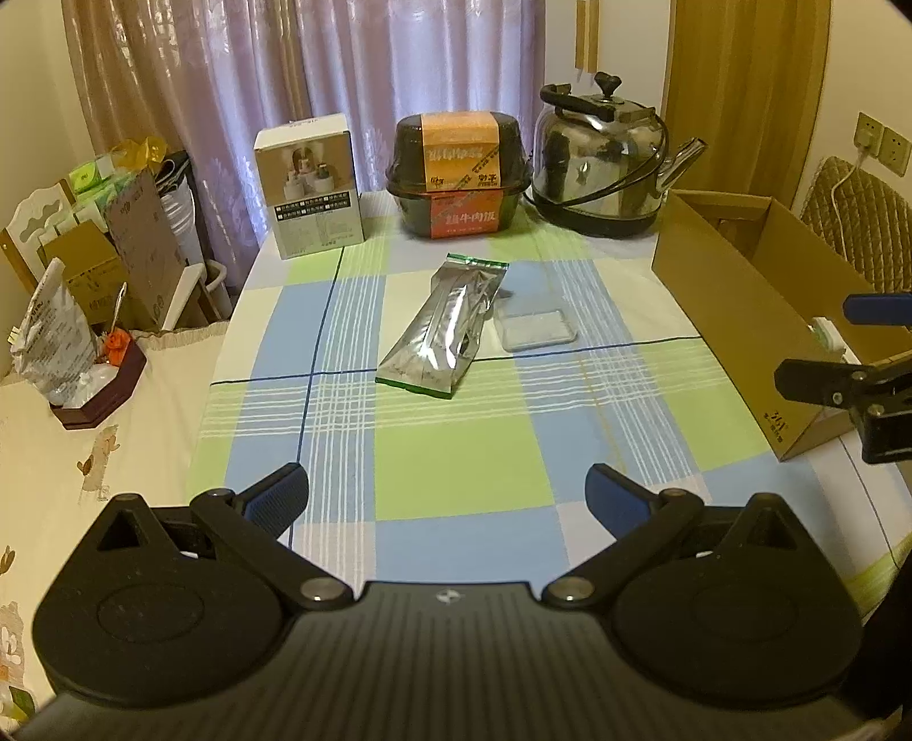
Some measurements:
Measure the width of the silver foil pouch at column 442, row 330 from the image. Round it.
I'd say 7 cm.

Of the checked tablecloth at column 456, row 456 and the steel kettle at column 601, row 157, which sits deeper in the scene?
I think the steel kettle.

Based on this photo, what's the distance between the white carton at column 310, row 185 and the open brown cardboard box at column 735, row 319? Round it.
Around 56 cm, point to point.

Straight-line distance, the black lidded food bowl at column 459, row 174 to the checked tablecloth at column 456, row 456? Round it.
It comes to 37 cm.

If I drew a straight line from the steel kettle at column 601, row 157 to the silver foil pouch at column 442, row 330, how long would it be? Round it.
37 cm or so.

